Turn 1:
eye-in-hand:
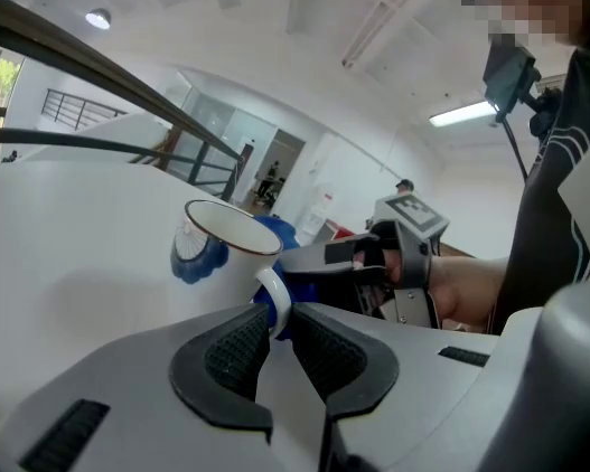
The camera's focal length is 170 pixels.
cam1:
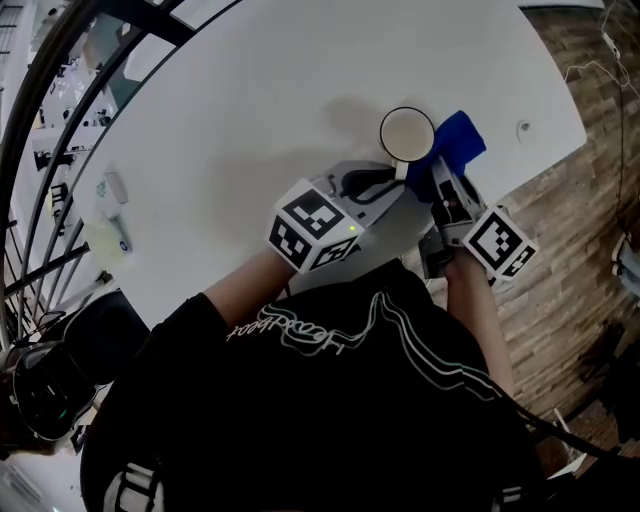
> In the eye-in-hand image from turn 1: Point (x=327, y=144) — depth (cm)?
287 centimeters
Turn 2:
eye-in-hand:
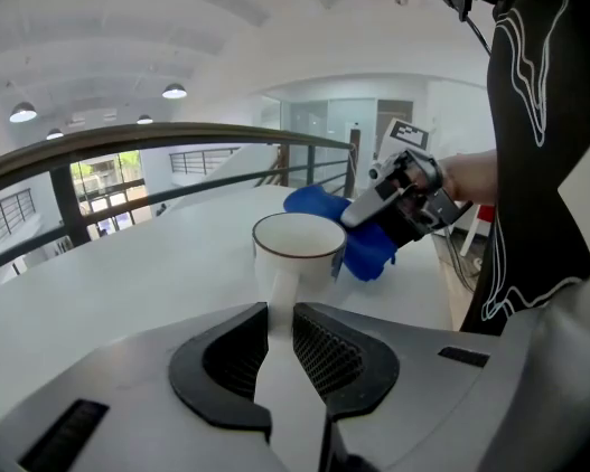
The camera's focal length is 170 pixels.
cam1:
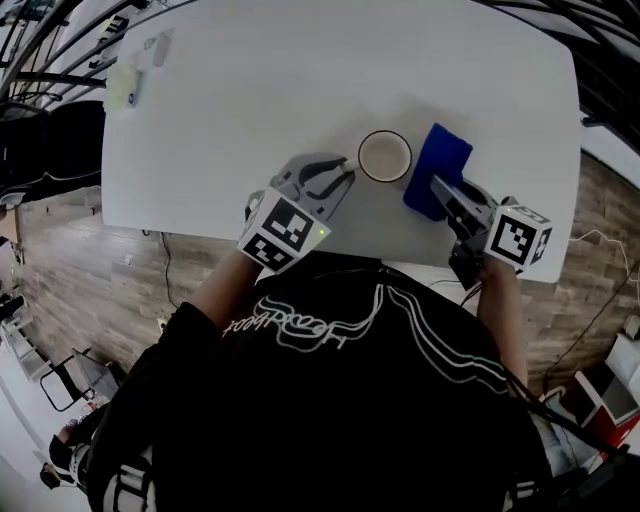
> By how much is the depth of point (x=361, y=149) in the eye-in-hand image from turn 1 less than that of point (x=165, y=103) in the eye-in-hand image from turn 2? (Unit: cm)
71 centimeters
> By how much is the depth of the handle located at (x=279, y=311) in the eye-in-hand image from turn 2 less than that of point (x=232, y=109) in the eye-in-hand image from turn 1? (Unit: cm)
357 centimeters
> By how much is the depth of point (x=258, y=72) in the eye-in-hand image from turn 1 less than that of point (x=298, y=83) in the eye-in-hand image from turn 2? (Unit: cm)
40 centimeters
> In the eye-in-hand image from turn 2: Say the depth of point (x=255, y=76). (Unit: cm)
261 centimeters
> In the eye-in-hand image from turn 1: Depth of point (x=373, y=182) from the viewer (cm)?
306 centimeters
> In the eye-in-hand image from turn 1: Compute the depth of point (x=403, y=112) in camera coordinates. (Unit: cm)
264 centimeters
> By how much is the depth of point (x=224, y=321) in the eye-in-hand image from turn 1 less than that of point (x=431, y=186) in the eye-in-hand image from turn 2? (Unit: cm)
10 centimeters
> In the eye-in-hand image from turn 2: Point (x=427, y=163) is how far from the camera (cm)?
17 centimeters
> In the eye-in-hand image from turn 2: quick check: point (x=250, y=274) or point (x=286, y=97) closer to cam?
point (x=250, y=274)
